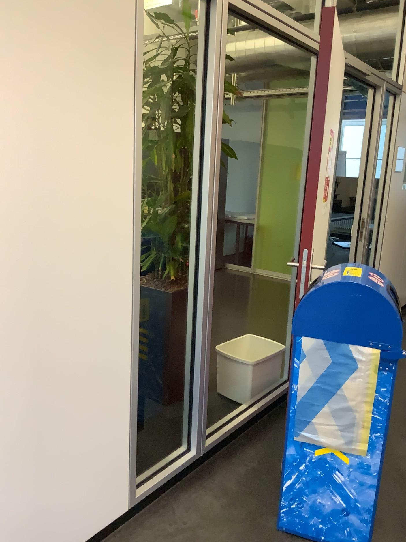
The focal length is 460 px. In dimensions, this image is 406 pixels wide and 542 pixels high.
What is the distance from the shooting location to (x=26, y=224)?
4.28 feet

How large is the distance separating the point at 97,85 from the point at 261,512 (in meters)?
1.81

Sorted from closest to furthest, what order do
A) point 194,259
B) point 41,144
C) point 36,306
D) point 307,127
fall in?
point 41,144 < point 36,306 < point 307,127 < point 194,259

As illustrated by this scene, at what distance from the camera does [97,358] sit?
1.63m

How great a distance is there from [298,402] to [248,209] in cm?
137

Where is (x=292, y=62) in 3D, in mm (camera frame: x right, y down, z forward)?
(499, -1167, 2565)

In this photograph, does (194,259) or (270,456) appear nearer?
(194,259)

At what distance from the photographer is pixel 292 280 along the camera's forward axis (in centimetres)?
284

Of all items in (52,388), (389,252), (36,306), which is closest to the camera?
(36,306)

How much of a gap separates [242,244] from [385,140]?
2.00 m

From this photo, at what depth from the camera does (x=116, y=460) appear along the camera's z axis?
1.79 meters

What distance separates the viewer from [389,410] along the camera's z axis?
2157 mm

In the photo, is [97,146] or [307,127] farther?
[307,127]

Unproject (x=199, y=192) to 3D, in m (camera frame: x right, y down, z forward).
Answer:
(-0.02, -0.34, 1.98)

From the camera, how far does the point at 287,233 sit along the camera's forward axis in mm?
2851

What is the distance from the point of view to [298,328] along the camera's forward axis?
1.73 metres

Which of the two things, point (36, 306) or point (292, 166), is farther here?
point (292, 166)

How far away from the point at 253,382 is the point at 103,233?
5.68ft

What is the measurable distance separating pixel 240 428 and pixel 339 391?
98 cm

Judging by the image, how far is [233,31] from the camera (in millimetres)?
2391

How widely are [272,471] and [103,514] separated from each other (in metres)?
0.88

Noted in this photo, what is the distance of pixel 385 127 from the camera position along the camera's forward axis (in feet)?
12.7

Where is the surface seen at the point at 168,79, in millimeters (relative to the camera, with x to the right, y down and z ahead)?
(-190, -1065, 2552)
